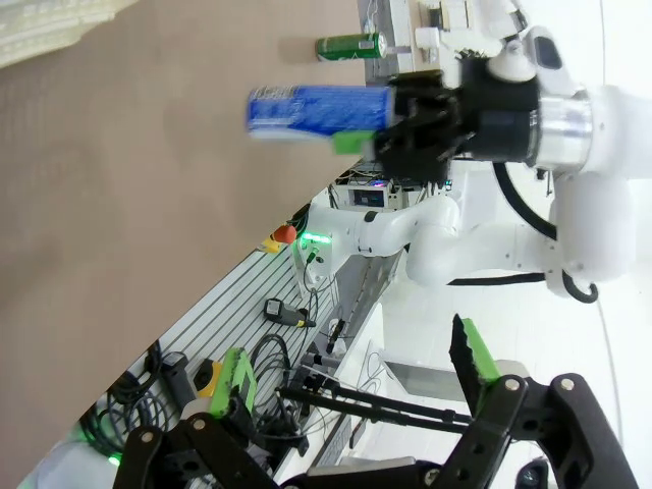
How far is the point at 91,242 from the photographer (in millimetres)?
311

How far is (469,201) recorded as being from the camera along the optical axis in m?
2.480

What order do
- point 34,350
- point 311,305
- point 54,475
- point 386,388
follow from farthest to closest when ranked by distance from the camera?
point 386,388
point 311,305
point 54,475
point 34,350

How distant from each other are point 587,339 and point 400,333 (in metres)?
1.992

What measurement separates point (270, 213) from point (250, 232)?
60mm

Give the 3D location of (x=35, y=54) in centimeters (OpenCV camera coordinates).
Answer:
(-24.8, -16.6, 20.9)

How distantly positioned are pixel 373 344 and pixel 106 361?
108.2cm

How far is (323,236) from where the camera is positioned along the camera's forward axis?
0.931 metres

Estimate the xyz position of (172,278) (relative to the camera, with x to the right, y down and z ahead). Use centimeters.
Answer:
(-18.6, 3.4, 41.9)

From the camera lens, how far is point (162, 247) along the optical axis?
1.315 ft

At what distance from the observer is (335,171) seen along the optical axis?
81.0 cm

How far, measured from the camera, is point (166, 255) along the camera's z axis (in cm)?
40.8

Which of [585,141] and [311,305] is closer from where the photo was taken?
[585,141]

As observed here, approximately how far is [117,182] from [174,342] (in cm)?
36.8

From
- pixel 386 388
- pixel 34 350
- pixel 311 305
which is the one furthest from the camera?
pixel 386 388

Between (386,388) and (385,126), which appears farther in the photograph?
(386,388)

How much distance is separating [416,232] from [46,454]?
80.3cm

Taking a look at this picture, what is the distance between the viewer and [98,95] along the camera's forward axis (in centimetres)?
29.0

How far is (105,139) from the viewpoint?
30.9 centimetres

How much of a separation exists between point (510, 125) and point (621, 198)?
0.471 ft

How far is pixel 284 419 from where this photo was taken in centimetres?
85.5

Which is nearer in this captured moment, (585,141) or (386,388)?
(585,141)

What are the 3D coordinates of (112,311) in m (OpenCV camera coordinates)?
(-0.226, 0.064, 0.341)
